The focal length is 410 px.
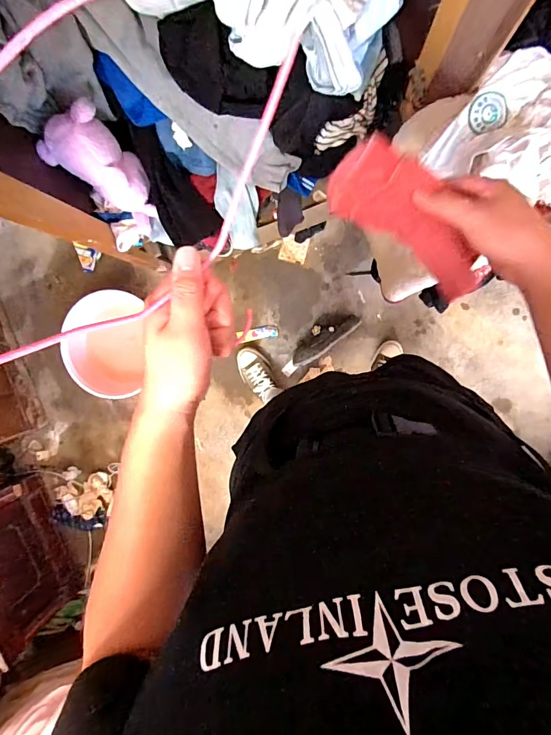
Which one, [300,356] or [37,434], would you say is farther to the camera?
[37,434]

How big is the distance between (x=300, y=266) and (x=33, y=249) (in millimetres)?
1002

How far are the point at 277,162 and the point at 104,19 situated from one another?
0.374 metres

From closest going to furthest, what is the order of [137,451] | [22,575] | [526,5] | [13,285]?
1. [137,451]
2. [526,5]
3. [22,575]
4. [13,285]

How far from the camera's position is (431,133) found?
2.134 feet

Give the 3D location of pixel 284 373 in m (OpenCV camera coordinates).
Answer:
(0.033, 0.020, 1.455)

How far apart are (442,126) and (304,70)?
26.9 centimetres

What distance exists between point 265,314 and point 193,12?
0.885m

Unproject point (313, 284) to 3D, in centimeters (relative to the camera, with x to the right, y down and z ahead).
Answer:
(13.3, -29.0, 142.5)

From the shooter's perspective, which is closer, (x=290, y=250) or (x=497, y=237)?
(x=497, y=237)

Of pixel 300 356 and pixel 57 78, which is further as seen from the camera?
pixel 300 356

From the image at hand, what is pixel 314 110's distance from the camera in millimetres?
805

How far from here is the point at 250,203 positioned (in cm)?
90.4

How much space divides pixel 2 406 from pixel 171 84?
1249 millimetres

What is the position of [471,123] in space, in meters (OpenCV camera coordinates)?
(0.294, -0.366, 0.615)

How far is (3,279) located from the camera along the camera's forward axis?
1.527m

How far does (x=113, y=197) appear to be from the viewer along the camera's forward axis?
913 millimetres

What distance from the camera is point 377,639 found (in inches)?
7.61

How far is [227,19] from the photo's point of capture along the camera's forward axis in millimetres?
649

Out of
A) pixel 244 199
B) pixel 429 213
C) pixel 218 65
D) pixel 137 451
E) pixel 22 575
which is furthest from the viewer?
pixel 22 575

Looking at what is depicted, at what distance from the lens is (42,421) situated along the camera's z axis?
61.84 inches

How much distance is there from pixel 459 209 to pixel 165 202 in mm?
718

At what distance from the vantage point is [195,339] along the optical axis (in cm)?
33.1
